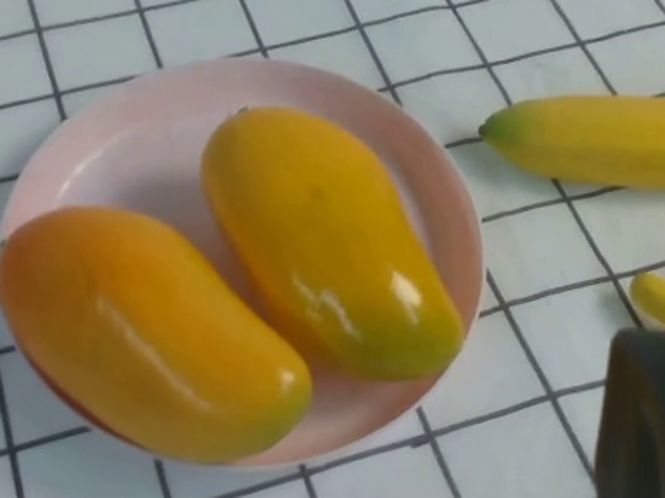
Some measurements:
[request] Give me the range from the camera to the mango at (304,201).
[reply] 36.4 cm
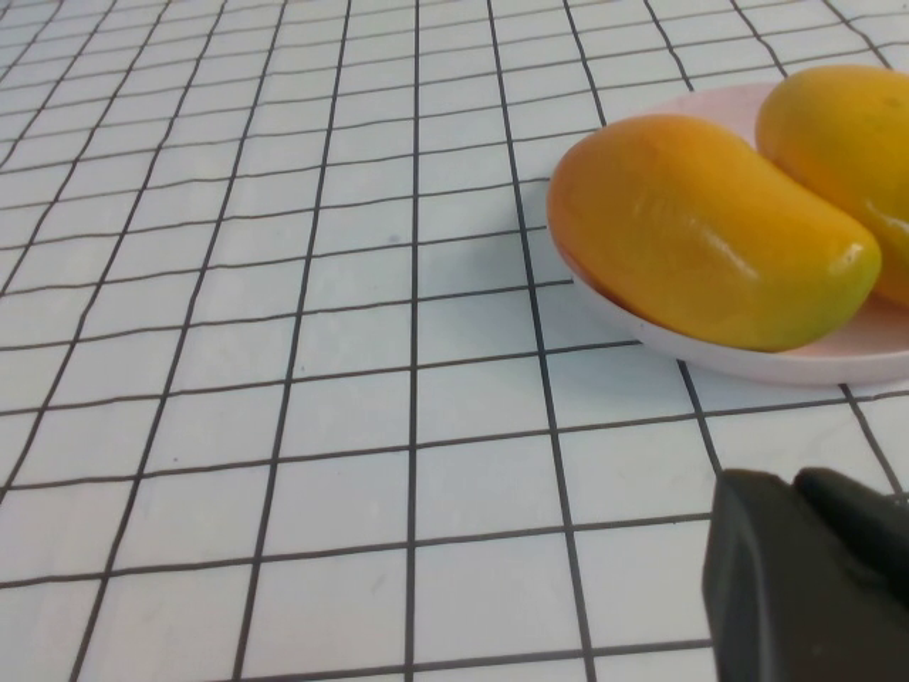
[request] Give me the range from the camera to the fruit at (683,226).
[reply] 28.0 cm
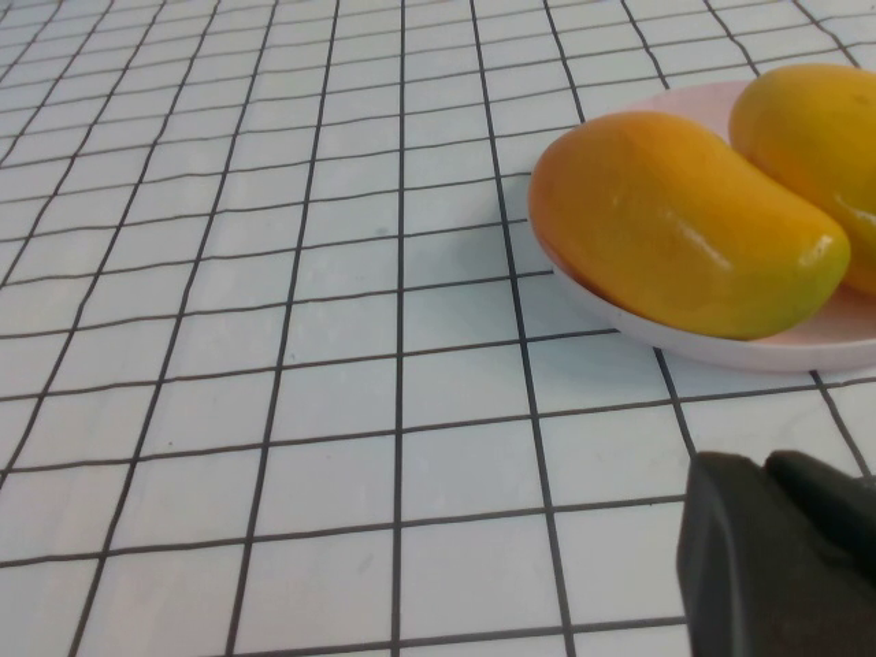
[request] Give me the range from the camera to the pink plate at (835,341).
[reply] 29.5 cm
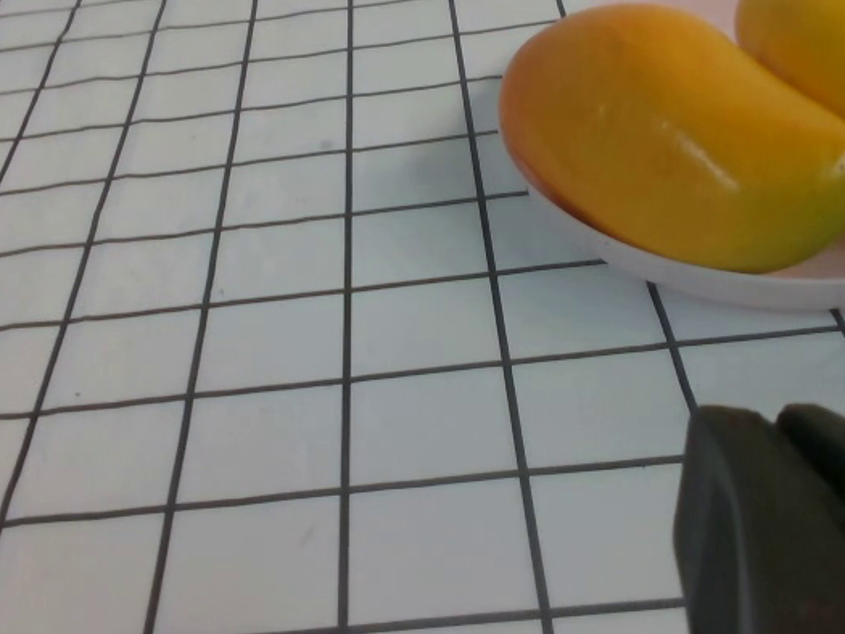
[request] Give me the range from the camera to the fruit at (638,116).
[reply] 28.3 cm
